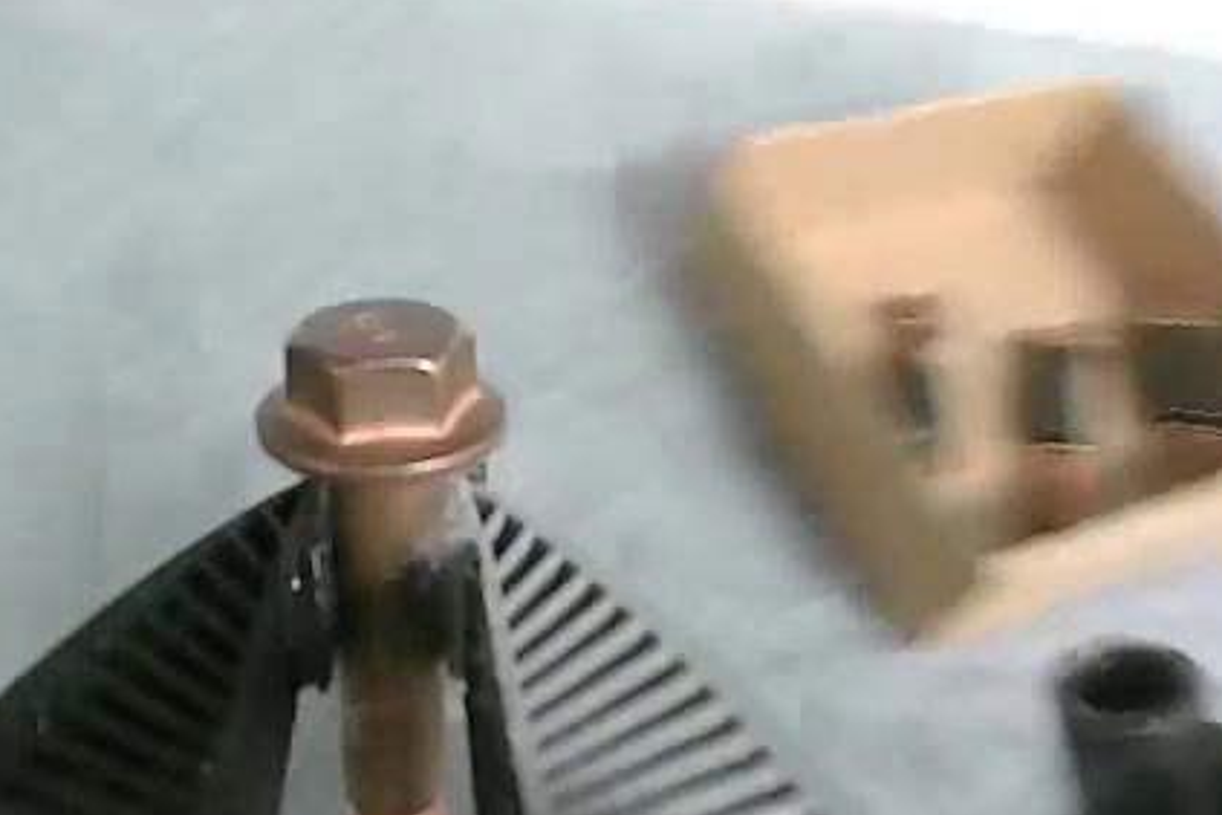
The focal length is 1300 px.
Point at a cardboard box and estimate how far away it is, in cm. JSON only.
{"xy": [1038, 206], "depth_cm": 45.5}
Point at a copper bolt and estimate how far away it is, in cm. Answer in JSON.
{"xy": [382, 414], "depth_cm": 11.3}
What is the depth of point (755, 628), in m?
0.35
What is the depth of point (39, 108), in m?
0.43
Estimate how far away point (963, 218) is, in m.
0.45
